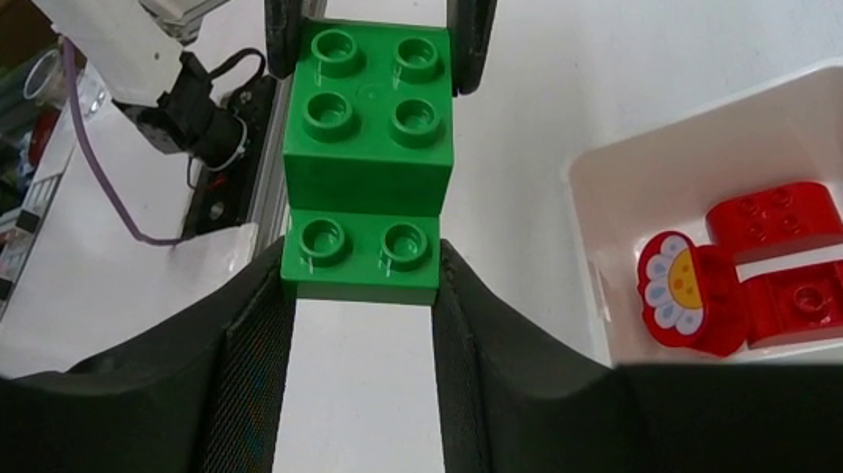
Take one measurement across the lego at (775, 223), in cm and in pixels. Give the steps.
True size ~ 3.4 cm
Edges: (767, 190), (783, 253)
Apparent size = sqrt((783 - 767)**2 + (253 - 190)**2) = 65 px
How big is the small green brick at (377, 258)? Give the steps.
True size ~ 3.1 cm
Edges: (284, 252), (438, 262)
Apparent size = sqrt((438 - 284)**2 + (262 - 252)**2) = 154 px
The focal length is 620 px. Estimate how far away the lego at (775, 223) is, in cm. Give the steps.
Distance = focal length * true size / apparent size = 620 * 3.4 / 65 = 32.4 cm
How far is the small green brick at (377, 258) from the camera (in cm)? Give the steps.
Distance = focal length * true size / apparent size = 620 * 3.1 / 154 = 12.5 cm
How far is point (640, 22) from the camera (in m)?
0.46
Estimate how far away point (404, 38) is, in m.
0.13
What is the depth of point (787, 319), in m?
0.30
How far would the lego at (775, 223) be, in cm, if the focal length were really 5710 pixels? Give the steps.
Distance = focal length * true size / apparent size = 5710 * 3.4 / 65 = 298.7 cm
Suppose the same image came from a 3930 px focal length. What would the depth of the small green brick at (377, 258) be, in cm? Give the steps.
Distance = focal length * true size / apparent size = 3930 * 3.1 / 154 = 79.1 cm
